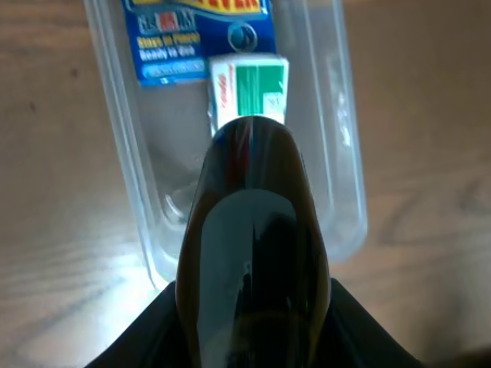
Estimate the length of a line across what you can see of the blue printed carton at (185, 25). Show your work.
Physical span ≈ 9.8 cm
Edges: (128, 32), (270, 16)
Span in pixels = √((270 − 128)² + (32 − 16)²) = 143 px
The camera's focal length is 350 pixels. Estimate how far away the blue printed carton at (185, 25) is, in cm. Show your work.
Distance = focal length × physical span ÷ span in pixels = 350 × 9.8 ÷ 143 = 24.0 cm
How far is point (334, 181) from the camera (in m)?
0.31
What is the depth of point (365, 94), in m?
0.31
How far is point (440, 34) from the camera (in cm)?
31.9
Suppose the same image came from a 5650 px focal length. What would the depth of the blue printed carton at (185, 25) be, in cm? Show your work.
Distance = focal length × physical span ÷ span in pixels = 5650 × 9.8 ÷ 143 = 387.2 cm
